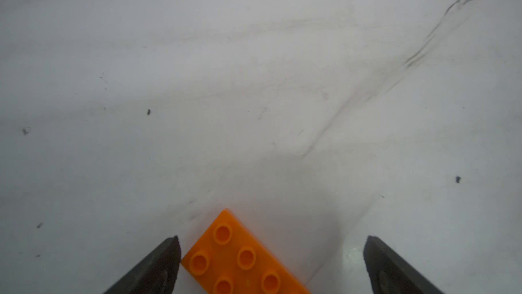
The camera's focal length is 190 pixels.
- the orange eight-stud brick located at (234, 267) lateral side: left
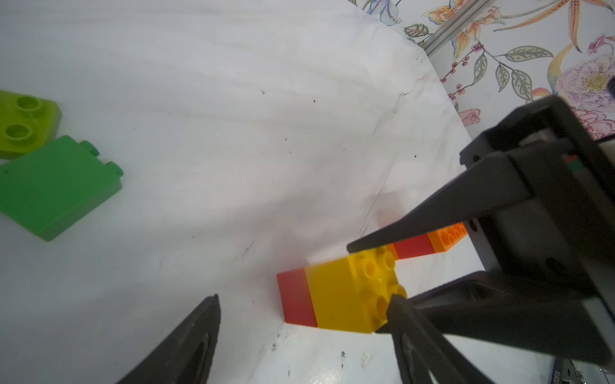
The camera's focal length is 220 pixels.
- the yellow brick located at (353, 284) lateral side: right
